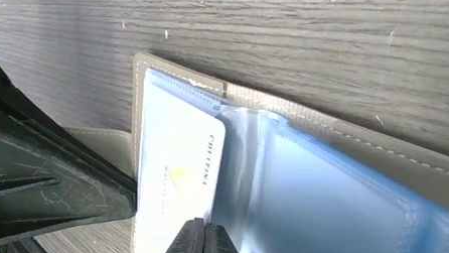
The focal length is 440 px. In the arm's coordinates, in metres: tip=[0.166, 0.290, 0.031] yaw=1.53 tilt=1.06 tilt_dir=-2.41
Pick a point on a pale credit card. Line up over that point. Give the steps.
Pale credit card: at (182, 133)
Where the gripper would land: (242, 224)
Gap right in the picture ≈ -0.020 m
Gap up in the picture ≈ 0.032 m
Picture right, in the arm's axes = (cos(yaw), sin(yaw)) = (cos(1.53), sin(1.53)) = (0.041, 0.999)
Picture up, in the arm's axes = (-sin(yaw), cos(yaw)) = (-0.999, 0.041)
Move = gap right × picture right + gap up × picture up = -0.020 × (0.041, 0.999) + 0.032 × (-0.999, 0.041) = (-0.033, -0.019) m
New position = tip + move = (0.166, 0.290) + (-0.033, -0.019) = (0.133, 0.271) m
Length of the move = √((-0.033)² + (-0.019)²) = 0.038 m
Lined up before the move (within 0.02 m)? 0.038 ≥ 0.02, so no
